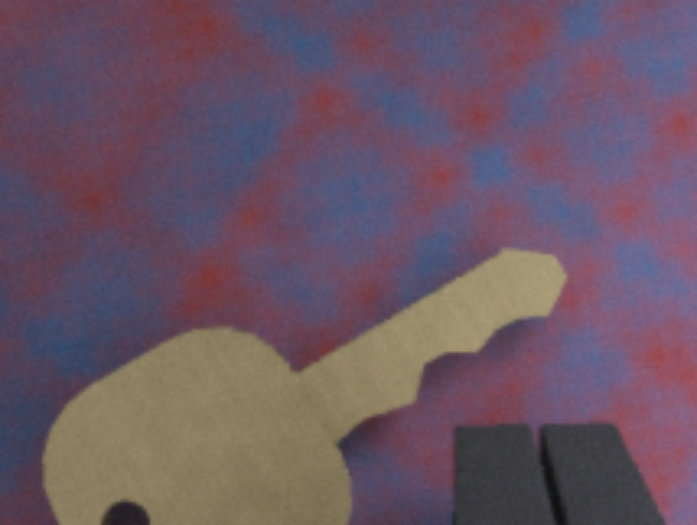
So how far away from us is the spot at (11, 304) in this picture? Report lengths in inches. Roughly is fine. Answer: 4 inches
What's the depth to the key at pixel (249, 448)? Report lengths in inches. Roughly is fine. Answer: 4 inches
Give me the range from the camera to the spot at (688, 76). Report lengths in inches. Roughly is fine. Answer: 4 inches
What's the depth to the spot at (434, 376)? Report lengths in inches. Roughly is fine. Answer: 4 inches
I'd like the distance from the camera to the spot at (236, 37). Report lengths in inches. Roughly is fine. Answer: 4 inches
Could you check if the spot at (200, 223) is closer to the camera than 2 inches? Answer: nope
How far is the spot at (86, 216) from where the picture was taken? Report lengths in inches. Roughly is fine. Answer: 4 inches
